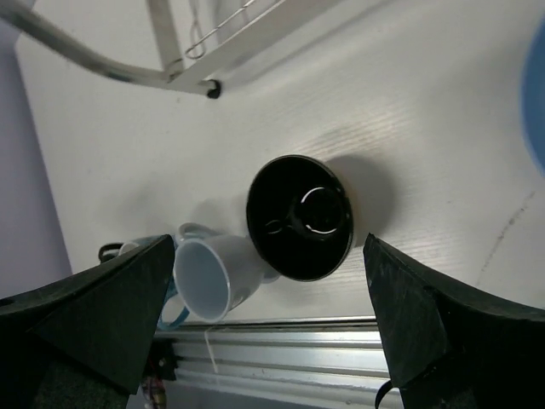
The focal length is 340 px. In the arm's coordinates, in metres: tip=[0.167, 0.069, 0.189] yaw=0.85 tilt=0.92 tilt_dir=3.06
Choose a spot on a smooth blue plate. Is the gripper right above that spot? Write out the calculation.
Smooth blue plate: at (532, 117)
Where the gripper would land: (406, 192)
Offset right in the image ≈ 0.083 m
Offset up in the image ≈ 0.061 m
Image right, in the arm's axes = (cos(yaw), sin(yaw)) = (cos(0.85), sin(0.85)) = (0.660, 0.751)
Image up, in the arm's axes = (-sin(yaw), cos(yaw)) = (-0.751, 0.660)
Move = offset right · image right + offset up · image up = 0.083 · (0.660, 0.751) + 0.061 · (-0.751, 0.660) = (0.009, 0.103) m
Target = tip + move = (0.167, 0.069) + (0.009, 0.103) = (0.176, 0.172) m
Distance to move = √(0.009² + 0.103²) = 0.103 m
Lined up (within 0.02 m)? 0.103 ≥ 0.02, so no
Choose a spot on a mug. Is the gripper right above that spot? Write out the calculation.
Mug: at (205, 270)
Where the gripper would land: (406, 192)
Offset right in the image ≈ -0.190 m
Offset up in the image ≈ -0.096 m
Image right, in the arm's axes = (cos(yaw), sin(yaw)) = (cos(0.85), sin(0.85)) = (0.660, 0.751)
Image up, in the arm's axes = (-sin(yaw), cos(yaw)) = (-0.751, 0.660)
Move = offset right · image right + offset up · image up = -0.190 · (0.660, 0.751) + (-0.096) · (-0.751, 0.660) = (-0.053, -0.206) m
Target = tip + move = (0.167, 0.069) + (-0.053, -0.206) = (0.114, -0.137) m
Distance to move = √((-0.053)² + (-0.206)²) = 0.213 m
Lined up (within 0.02 m)? 0.213 ≥ 0.02, so no
